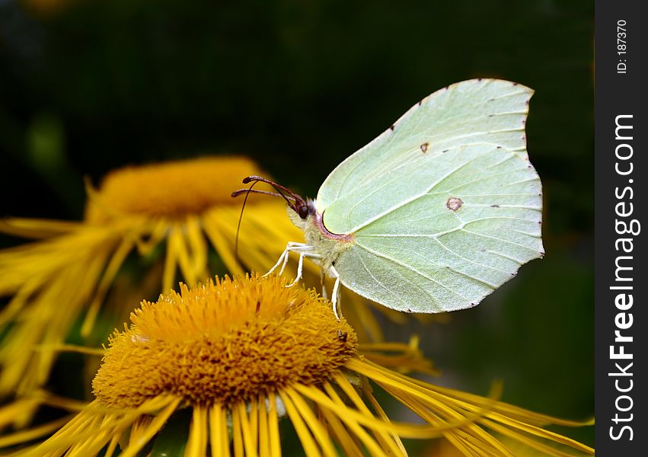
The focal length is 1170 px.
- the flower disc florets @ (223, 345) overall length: 0.03m.
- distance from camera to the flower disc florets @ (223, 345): 0.14m.
